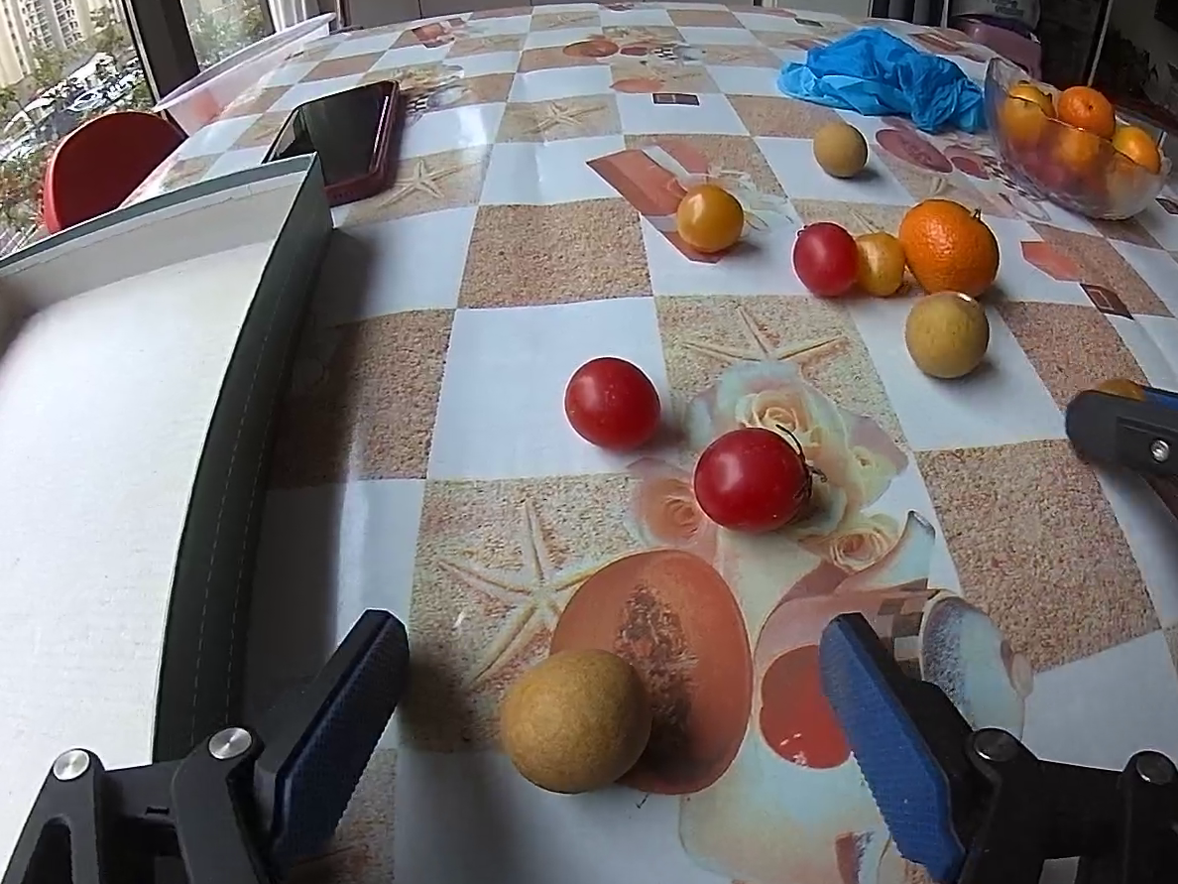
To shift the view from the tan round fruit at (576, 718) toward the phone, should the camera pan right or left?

left

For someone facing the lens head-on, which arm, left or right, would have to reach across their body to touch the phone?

left

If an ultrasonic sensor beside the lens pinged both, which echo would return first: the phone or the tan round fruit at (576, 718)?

the tan round fruit

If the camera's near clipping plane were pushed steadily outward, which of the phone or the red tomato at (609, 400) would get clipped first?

the red tomato

